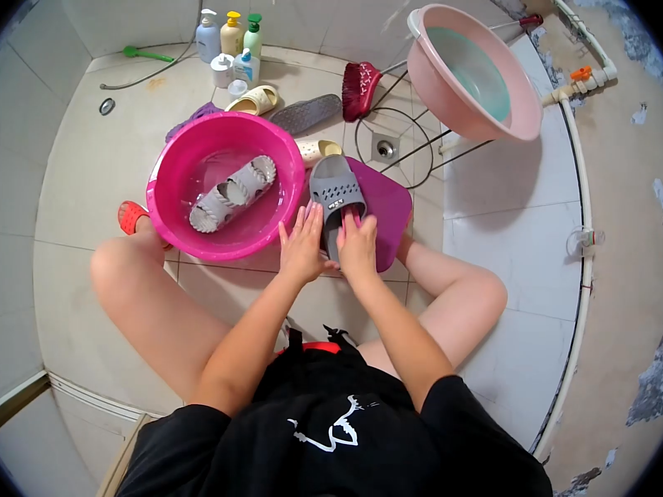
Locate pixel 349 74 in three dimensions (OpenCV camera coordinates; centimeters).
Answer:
(8.1, -73.1, 88.5)

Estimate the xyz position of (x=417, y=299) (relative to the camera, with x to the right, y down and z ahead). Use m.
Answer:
(0.331, 0.196, 0.923)

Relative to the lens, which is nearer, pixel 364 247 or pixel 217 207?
pixel 364 247

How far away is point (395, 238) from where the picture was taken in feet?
1.993

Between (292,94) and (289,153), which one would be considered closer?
(289,153)

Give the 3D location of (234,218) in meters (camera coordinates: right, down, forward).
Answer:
(-0.283, -0.088, 0.706)

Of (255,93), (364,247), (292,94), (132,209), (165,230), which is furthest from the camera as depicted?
(292,94)

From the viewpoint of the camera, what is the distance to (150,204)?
509 millimetres

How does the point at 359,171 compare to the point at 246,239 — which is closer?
the point at 359,171

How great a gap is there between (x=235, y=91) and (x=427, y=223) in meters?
0.875

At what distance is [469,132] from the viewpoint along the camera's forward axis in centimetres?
45.7

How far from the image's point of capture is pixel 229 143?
27.60 inches

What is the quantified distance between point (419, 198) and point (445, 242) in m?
0.213

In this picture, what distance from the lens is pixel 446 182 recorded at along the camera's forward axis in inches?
39.66

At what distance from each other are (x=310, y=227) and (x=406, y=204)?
264 mm

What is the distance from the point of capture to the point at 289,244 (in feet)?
1.643

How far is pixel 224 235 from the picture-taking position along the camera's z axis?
0.687m

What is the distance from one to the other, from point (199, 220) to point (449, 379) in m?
0.704

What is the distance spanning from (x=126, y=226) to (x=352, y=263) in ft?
2.283

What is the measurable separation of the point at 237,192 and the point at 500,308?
728 mm

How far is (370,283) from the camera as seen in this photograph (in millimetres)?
442

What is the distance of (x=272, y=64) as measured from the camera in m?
0.832

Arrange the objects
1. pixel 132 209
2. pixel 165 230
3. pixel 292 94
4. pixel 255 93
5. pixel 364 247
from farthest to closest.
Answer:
pixel 292 94
pixel 255 93
pixel 132 209
pixel 165 230
pixel 364 247
